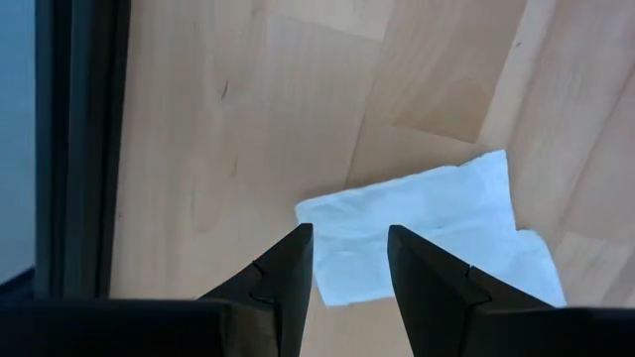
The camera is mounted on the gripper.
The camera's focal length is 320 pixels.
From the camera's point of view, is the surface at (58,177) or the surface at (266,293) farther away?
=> surface at (58,177)
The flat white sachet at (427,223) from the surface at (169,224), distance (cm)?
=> 11.5
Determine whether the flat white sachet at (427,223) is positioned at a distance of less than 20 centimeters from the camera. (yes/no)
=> yes
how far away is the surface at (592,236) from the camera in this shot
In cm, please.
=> 13.6
